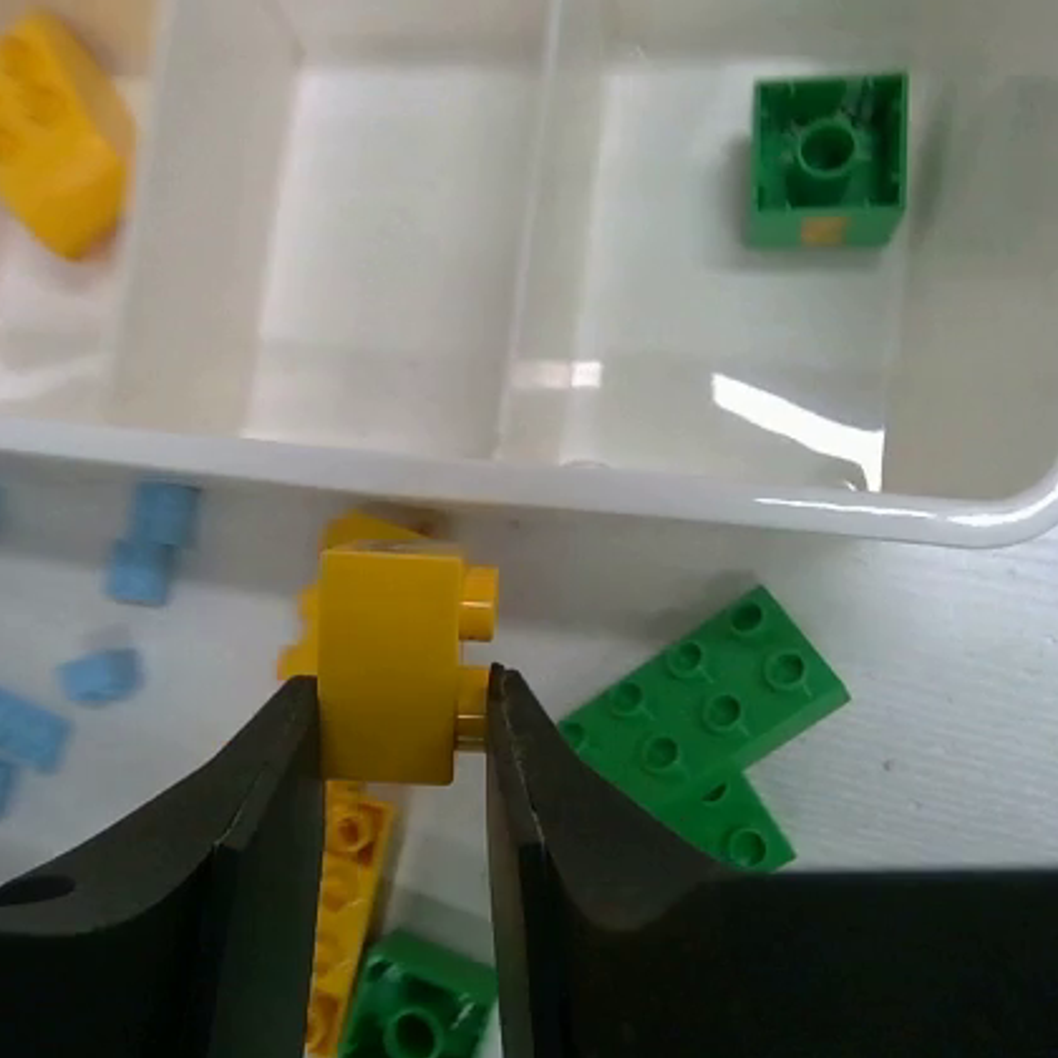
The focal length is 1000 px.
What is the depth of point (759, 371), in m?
0.236
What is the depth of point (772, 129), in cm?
22.0
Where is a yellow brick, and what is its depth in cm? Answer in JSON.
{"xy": [44, 117], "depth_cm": 25.2}
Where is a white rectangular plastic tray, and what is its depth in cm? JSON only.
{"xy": [429, 258], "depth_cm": 26.0}
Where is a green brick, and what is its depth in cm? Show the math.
Position in the image: (424, 1001)
Endpoints: (353, 1007), (483, 1046)
Span in pixels = sqrt((483 - 353)^2 + (1046 - 1007)^2) = 136 px
Real span: about 3.2 cm
Depth = focal length * real span / span in pixels = 1000 * 3.2 / 136 = 23.5 cm
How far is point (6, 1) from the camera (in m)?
0.270
